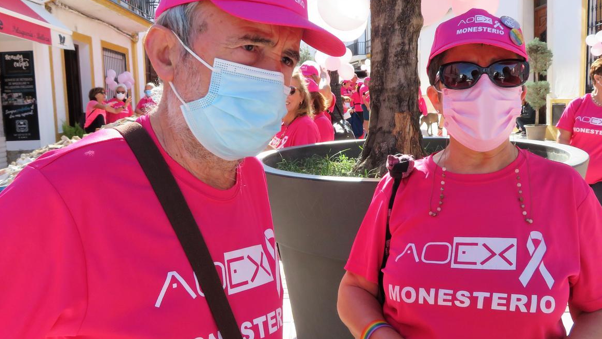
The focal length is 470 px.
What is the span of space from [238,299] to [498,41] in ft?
4.06

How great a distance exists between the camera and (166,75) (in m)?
1.34

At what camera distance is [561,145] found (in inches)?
136

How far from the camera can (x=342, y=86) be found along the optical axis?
54.0ft

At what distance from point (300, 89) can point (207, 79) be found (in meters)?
3.36

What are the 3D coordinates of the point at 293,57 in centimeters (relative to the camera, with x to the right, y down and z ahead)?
(-2, -36, 152)

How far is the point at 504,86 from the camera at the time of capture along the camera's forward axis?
5.65ft

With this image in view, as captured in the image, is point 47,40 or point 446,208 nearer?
point 446,208

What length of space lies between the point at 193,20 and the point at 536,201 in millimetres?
1223

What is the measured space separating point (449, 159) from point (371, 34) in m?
2.17

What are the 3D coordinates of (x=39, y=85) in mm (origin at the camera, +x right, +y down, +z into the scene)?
(-6519, -2102, 11776)

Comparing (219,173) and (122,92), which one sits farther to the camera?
(122,92)

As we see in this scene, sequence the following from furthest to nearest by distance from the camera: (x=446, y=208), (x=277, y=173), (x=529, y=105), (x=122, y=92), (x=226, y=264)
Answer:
(x=529, y=105)
(x=122, y=92)
(x=277, y=173)
(x=446, y=208)
(x=226, y=264)

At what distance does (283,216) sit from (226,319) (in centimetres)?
165

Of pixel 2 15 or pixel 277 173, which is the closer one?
pixel 277 173

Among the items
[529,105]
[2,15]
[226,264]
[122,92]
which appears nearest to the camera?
[226,264]

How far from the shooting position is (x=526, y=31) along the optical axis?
651 inches

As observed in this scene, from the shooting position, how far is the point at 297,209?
2.74 metres

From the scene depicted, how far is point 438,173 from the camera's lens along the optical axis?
173cm

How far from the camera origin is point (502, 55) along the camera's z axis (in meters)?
1.72

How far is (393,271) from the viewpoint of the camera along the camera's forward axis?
1.62 m

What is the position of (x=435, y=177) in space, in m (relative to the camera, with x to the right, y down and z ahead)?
(0.49, 0.03, 1.72)

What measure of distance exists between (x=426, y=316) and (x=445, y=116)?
0.75 m
